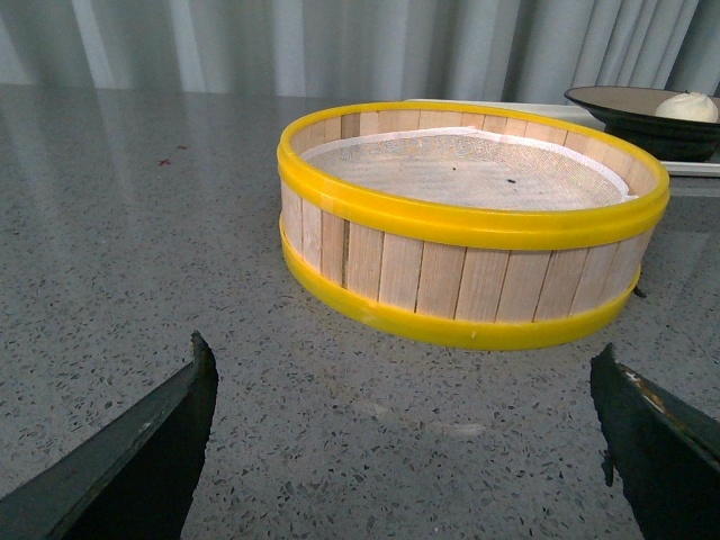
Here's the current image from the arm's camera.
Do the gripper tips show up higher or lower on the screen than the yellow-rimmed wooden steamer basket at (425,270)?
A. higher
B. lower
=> B. lower
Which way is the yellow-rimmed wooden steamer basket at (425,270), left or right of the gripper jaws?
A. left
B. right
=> B. right
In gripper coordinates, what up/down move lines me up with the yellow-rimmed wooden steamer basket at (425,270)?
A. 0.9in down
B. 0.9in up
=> A. 0.9in down
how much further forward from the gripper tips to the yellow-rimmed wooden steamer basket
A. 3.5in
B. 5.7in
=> A. 3.5in
